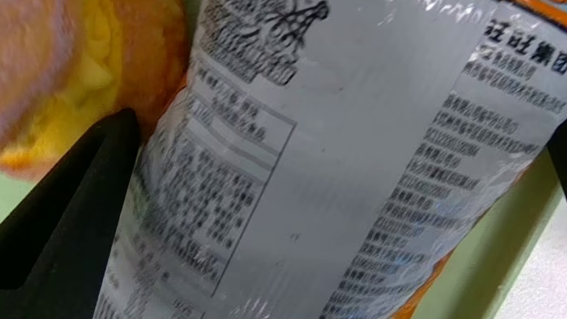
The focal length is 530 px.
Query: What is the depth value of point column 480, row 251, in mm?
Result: It's about 147 mm away.
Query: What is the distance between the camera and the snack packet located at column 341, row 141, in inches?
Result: It's about 3.5 in away.
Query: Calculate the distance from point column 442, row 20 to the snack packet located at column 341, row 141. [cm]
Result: I'd say 2.5 cm.
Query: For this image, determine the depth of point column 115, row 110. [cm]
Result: About 12.3 cm.
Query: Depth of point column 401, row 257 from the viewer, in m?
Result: Depth: 0.100 m.
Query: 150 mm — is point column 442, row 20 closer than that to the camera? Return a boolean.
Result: true
